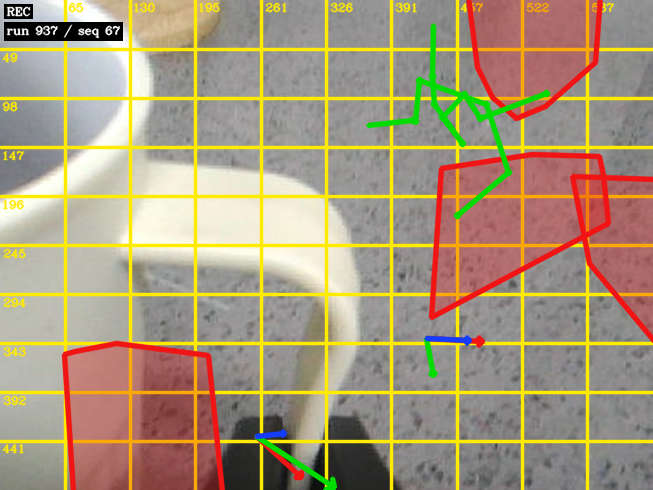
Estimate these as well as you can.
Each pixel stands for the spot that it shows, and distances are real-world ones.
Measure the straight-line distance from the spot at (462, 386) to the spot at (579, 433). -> Around 2.9 cm.
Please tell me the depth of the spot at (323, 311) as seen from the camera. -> Around 9.4 cm.
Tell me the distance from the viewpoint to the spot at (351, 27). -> Around 40.0 cm.
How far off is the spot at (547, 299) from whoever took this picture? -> Around 24.0 cm.
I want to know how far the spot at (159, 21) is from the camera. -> Around 34.8 cm.
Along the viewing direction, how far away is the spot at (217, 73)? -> Around 33.7 cm.
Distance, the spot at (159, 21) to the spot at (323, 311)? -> Around 28.2 cm.
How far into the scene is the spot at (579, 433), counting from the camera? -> Around 19.8 cm.
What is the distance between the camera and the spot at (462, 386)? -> Around 20.6 cm.
